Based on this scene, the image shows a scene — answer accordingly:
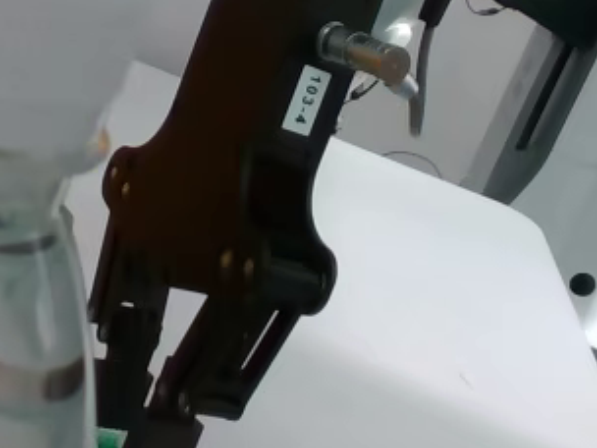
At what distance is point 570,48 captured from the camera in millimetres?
1945

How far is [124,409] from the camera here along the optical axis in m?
0.333

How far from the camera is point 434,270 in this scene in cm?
60.0

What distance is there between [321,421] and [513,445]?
85mm

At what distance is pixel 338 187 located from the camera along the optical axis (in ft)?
2.170

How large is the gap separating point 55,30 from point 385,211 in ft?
1.838

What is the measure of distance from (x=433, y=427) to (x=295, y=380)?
5.4 cm

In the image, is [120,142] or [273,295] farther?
[120,142]

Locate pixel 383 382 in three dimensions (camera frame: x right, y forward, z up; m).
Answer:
(0.032, 0.467, -0.060)

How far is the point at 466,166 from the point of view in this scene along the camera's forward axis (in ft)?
7.256

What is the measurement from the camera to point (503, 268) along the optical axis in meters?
0.642

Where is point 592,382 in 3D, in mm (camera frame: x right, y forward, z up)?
(130, 549, -70)

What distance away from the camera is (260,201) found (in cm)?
31.3

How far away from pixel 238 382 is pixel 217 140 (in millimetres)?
67

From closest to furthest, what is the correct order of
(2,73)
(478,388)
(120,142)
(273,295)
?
(2,73) → (273,295) → (478,388) → (120,142)

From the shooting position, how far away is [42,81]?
0.102 m

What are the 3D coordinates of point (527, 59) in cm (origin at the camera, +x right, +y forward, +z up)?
(38.0, 201.0, 27.4)

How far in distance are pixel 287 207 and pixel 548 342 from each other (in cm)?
28.9

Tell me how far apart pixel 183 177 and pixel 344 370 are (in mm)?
168

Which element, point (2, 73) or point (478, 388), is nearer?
point (2, 73)

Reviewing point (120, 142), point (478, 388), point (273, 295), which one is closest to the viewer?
point (273, 295)

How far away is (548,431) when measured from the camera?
0.485 metres
